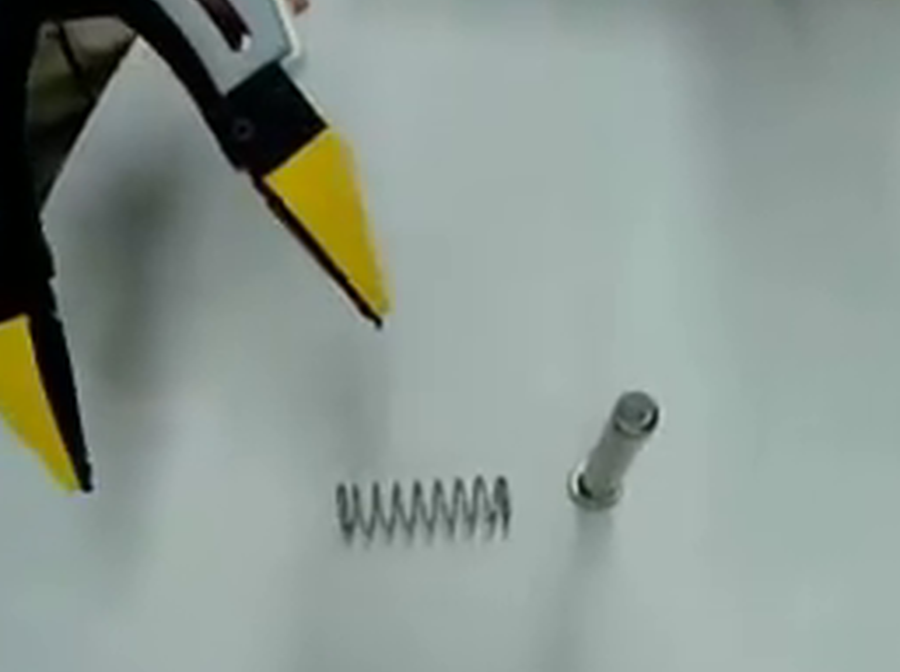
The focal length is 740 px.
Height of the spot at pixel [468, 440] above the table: 0.0 cm
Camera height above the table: 22.1 cm
